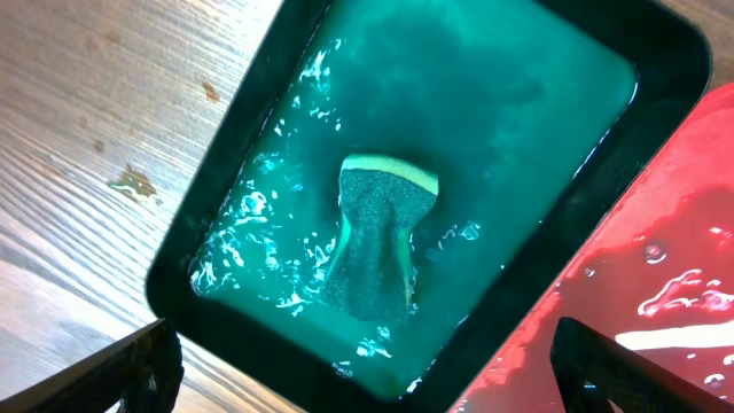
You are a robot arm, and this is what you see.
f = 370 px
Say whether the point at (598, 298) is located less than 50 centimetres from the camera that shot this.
Yes.
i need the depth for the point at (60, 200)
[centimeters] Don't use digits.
Twenty-five centimetres.
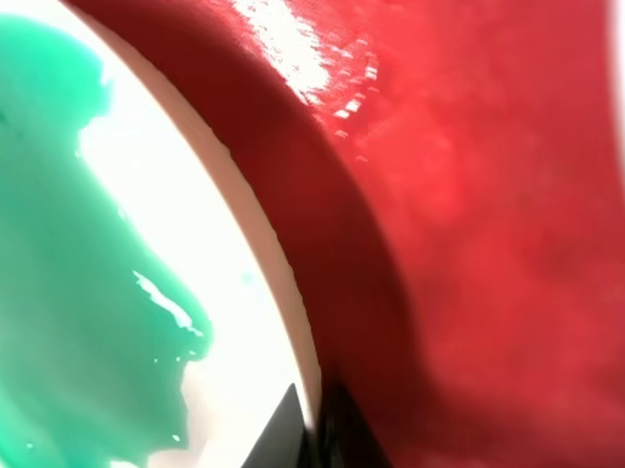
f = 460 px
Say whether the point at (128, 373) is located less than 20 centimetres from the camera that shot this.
Yes.
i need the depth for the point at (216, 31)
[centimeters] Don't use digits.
Eight centimetres.
